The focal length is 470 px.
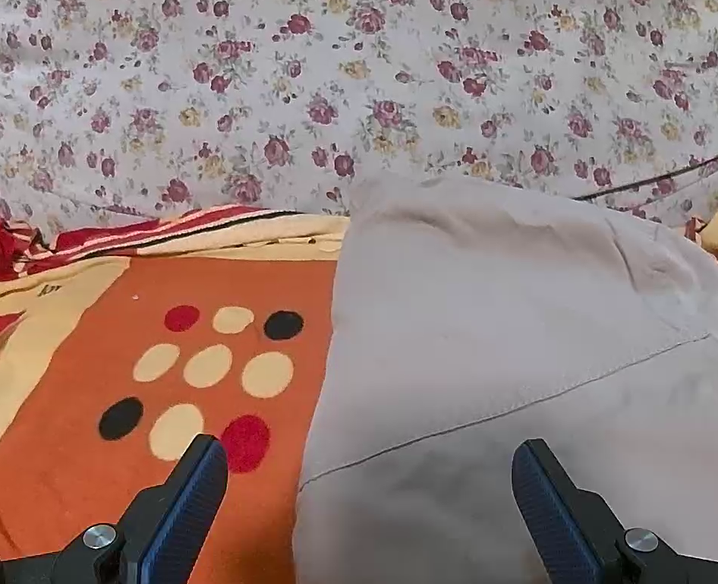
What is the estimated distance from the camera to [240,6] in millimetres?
430

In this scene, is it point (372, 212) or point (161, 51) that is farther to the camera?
point (161, 51)

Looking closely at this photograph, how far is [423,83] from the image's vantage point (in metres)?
0.425

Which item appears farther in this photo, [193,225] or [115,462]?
[193,225]

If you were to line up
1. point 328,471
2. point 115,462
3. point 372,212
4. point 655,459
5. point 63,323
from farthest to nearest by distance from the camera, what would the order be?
1. point 63,323
2. point 372,212
3. point 115,462
4. point 328,471
5. point 655,459

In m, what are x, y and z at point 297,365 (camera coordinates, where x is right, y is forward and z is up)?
(-0.036, 0.268, -0.043)

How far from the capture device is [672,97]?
1.365ft

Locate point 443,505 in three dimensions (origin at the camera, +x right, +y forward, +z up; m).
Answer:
(0.027, 0.135, -0.067)

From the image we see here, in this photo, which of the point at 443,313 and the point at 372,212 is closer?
the point at 443,313

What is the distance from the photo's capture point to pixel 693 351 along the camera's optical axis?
15.6 centimetres

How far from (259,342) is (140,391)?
0.270 feet

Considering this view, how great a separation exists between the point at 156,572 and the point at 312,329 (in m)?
0.235

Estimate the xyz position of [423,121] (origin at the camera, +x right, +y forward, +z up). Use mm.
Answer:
(60, 425, 164)

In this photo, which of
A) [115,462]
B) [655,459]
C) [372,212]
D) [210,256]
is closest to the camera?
[655,459]

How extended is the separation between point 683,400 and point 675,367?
0.056 feet

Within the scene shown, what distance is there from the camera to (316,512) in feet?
0.479

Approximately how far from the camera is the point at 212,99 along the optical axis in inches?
17.28

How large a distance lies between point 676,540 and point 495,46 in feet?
1.550

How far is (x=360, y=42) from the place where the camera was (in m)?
0.432

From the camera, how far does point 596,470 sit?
13.1 centimetres

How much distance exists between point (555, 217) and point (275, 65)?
0.344 m

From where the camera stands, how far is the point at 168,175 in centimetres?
44.6

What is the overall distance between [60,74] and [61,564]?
0.618m
